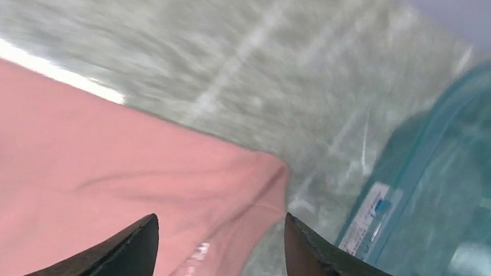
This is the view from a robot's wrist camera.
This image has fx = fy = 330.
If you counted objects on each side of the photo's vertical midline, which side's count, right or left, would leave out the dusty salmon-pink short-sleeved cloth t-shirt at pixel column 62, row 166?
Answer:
Right.
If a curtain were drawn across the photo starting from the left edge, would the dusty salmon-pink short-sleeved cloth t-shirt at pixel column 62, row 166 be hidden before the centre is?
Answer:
Yes.
